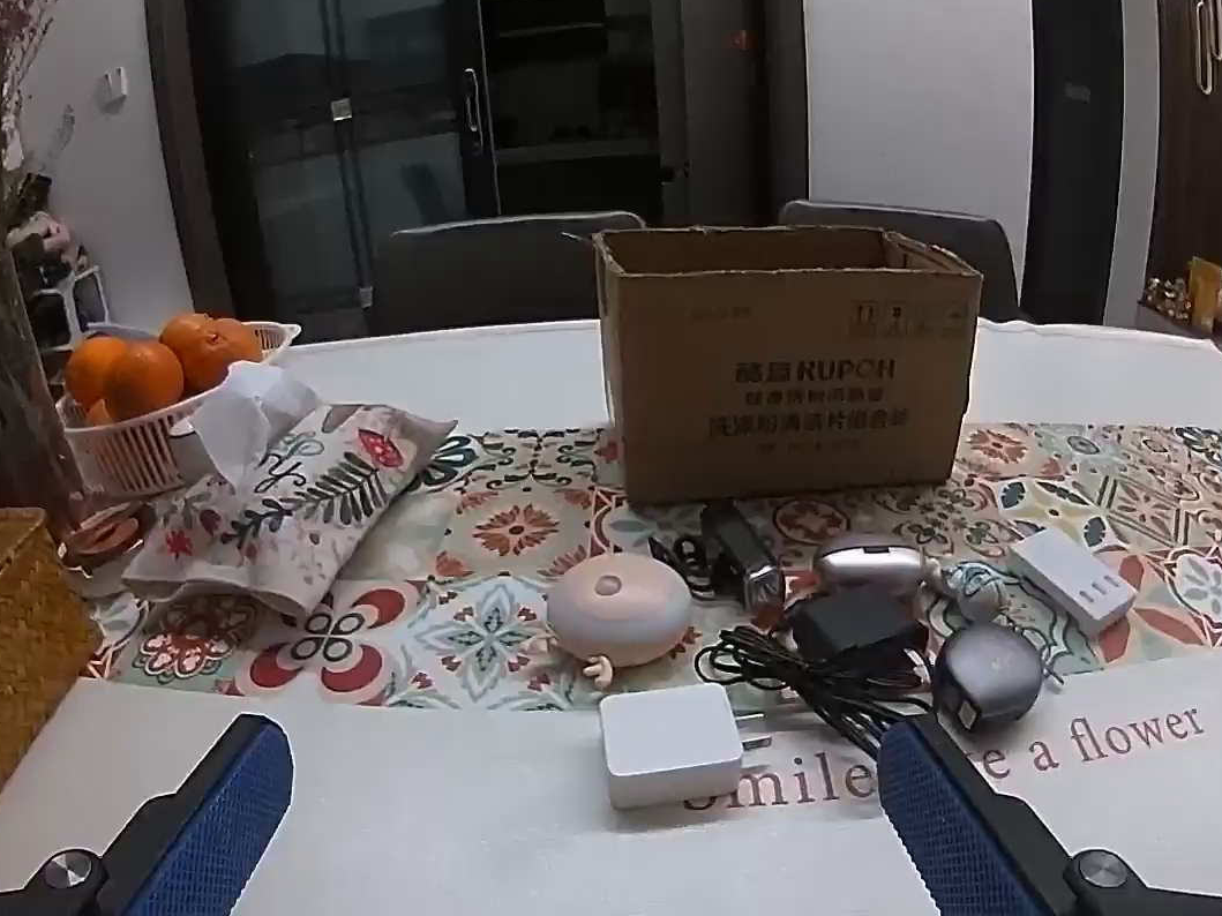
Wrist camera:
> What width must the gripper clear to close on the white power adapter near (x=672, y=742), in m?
It measures about 0.054 metres.
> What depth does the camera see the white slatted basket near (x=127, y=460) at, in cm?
The depth is 50.4 centimetres.
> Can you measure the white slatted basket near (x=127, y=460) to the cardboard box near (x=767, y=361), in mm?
Estimated: 501 millimetres.
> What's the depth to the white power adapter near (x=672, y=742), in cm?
26.9 centimetres, roughly.
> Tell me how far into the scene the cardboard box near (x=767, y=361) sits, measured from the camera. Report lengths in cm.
I'd estimate 39.3 centimetres.
